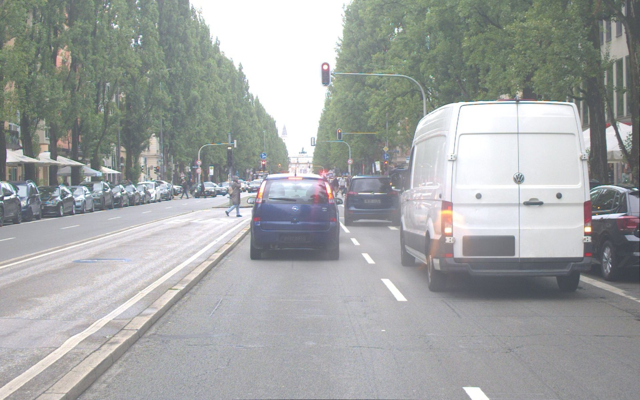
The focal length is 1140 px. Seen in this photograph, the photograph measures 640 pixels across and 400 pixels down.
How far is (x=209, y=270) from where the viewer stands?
17.6 m

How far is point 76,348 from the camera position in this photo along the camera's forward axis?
373 inches

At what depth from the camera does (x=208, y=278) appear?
16636mm

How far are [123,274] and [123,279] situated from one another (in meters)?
0.57

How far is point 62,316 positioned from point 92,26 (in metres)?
68.0

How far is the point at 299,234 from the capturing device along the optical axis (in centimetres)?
2081

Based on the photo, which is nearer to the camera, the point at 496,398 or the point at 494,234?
the point at 496,398

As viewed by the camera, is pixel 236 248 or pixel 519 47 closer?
pixel 236 248

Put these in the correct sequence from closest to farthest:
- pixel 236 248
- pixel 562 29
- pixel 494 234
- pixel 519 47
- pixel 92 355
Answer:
pixel 92 355
pixel 494 234
pixel 236 248
pixel 562 29
pixel 519 47

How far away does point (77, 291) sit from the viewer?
14204 mm

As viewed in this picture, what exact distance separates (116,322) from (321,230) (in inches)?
385

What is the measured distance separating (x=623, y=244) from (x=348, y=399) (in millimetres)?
9730

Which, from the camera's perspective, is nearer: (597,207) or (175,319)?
(175,319)

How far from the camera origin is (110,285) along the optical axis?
1525 cm

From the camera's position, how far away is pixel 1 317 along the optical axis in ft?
38.3

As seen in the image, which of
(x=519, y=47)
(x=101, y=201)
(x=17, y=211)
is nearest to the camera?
(x=519, y=47)

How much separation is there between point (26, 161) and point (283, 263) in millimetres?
58266

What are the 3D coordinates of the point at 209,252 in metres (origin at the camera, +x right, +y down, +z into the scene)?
(-2.05, 1.07, 21.64)

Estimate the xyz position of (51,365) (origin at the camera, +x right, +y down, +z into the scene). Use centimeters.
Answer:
(-202, 128, 866)

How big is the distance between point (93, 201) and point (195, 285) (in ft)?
141

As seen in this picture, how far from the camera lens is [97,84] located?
7819cm

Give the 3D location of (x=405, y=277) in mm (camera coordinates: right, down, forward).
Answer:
(1354, 1257, 17741)

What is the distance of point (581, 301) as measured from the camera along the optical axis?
14446mm
